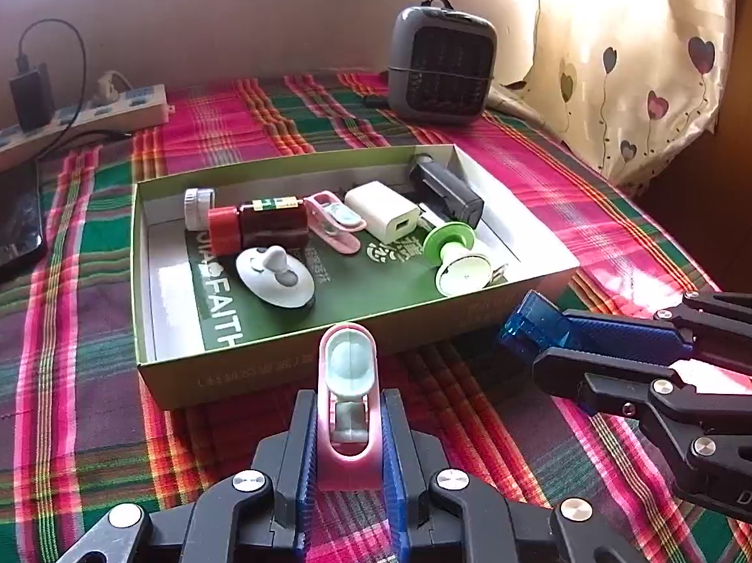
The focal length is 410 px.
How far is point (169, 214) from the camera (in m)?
0.250
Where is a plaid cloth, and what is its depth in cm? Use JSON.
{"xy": [6, 419], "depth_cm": 14.7}
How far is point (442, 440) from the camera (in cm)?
17.2
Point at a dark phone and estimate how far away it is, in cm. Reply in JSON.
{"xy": [6, 226], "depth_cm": 22.7}
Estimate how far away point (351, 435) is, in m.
0.105
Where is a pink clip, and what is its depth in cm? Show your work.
Pixel: (350, 395)
Endpoints: (317, 406), (380, 406)
Span in the image = 380 - 317 = 63 px
True span ~ 1.7 cm
Distance from the camera = focal length * true span / span in the image = 410 * 1.7 / 63 = 11.1 cm
